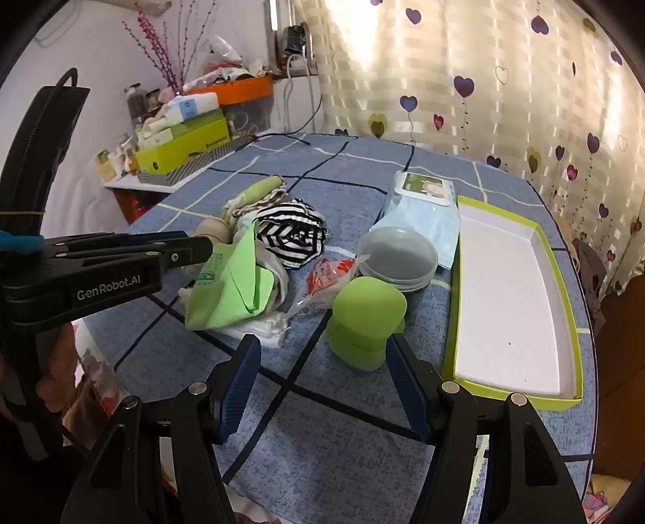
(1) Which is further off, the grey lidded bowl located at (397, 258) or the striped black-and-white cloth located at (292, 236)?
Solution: striped black-and-white cloth
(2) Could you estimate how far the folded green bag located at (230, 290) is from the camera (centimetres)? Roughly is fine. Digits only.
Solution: 17
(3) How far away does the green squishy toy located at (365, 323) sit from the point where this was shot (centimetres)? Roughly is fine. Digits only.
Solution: 15
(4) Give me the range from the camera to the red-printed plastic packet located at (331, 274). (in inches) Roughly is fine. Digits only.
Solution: 8
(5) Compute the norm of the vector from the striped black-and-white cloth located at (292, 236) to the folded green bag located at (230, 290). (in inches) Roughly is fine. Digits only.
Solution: 4
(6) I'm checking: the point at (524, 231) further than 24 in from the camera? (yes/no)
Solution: No
